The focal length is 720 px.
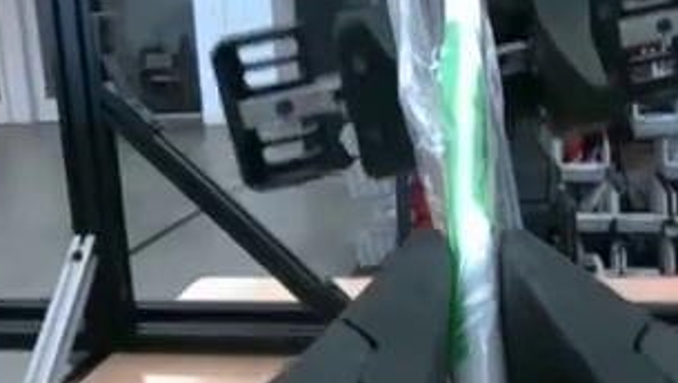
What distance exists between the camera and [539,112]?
0.832 ft

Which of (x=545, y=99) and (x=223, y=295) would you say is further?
(x=223, y=295)

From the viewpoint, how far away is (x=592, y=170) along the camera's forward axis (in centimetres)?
217.0

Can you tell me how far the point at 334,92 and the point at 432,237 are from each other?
0.162 meters

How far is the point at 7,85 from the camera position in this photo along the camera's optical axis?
16.402 feet

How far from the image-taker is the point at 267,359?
0.631m

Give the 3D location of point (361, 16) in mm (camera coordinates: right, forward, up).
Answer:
(8, 230, 57)

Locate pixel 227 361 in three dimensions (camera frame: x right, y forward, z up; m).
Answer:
(-0.092, 0.634, -0.143)

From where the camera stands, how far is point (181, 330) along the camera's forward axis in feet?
2.184

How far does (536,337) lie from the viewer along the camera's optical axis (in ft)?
0.263

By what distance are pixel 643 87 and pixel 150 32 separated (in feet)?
16.454

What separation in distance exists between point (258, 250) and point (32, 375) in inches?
7.70

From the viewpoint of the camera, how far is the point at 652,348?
0.220 ft

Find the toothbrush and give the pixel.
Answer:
[441, 65]

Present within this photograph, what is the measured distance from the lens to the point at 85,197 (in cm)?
63.5

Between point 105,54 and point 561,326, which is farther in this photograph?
point 105,54

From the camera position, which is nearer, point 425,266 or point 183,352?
point 425,266

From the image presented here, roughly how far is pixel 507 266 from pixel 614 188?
88.64 inches
